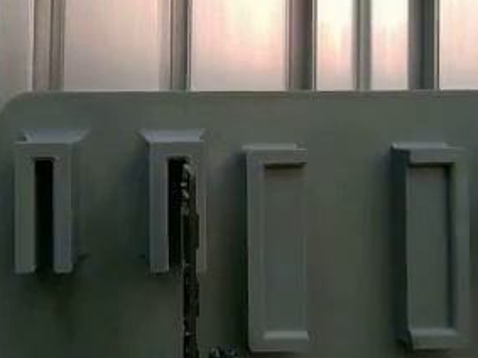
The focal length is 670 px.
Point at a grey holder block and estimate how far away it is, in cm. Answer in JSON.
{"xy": [433, 249], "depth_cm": 19.5}
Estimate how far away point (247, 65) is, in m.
0.209
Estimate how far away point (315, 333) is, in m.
0.202
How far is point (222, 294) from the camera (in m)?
0.201
